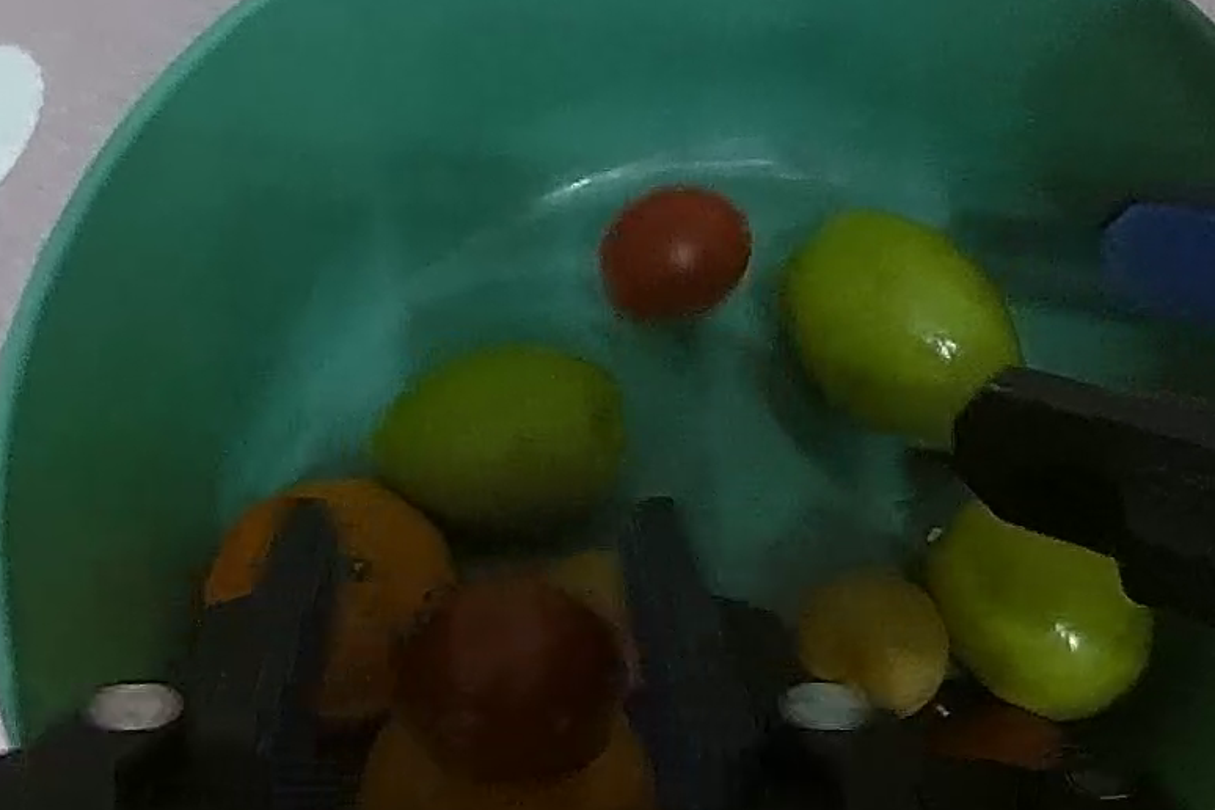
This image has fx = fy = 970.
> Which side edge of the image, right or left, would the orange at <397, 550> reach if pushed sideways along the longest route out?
Right
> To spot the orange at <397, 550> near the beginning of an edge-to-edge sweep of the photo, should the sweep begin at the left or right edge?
Left
